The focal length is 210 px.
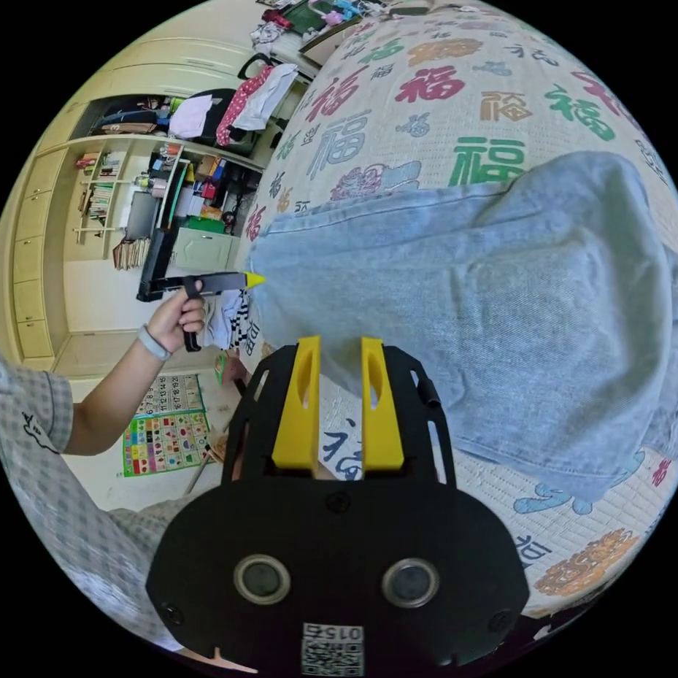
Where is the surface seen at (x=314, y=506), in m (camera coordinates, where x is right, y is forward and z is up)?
(-0.007, 0.043, -0.044)

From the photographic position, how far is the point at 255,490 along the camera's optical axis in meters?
0.05

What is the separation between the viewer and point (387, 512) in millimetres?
41

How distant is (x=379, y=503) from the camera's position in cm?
4.4

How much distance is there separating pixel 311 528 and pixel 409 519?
2.5 centimetres

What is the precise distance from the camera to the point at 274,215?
0.56 m

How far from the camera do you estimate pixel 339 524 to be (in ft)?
0.13

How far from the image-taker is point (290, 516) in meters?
0.04

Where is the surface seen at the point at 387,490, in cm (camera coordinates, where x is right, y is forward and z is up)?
(1.3, 4.7, -4.2)

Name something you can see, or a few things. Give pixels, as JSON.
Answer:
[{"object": "bedspread", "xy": [443, 83]}, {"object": "jeans", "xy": [465, 302]}]

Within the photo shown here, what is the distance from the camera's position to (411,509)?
0.04m

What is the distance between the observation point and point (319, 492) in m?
0.05
